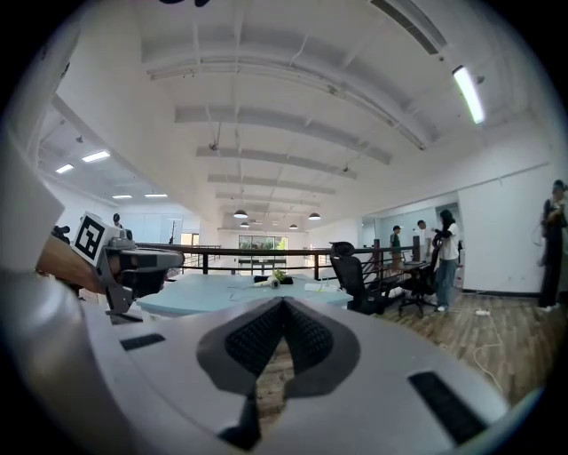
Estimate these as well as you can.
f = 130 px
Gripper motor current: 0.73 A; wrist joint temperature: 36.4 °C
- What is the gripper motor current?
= 0.73 A
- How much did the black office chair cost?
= Can't tell from the photo.
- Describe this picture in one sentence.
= A fisheye view over a gray gripper with black ridged fingers shows a large white room with a light blue table, black office chairs, a wood-look floor and several people standing on the right.
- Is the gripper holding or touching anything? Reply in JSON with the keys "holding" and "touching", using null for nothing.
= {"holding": null, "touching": null}
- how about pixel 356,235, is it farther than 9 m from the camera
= no
